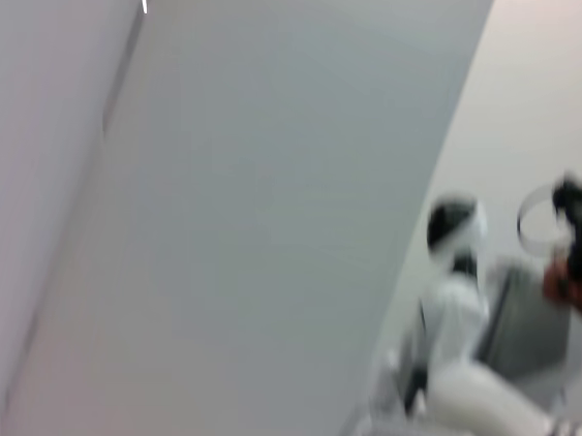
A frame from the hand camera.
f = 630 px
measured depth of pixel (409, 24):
74 centimetres
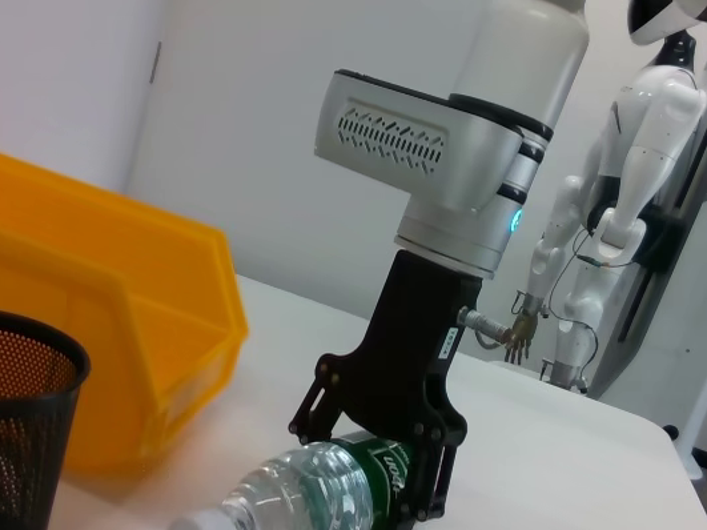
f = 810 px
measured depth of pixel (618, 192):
200 centimetres
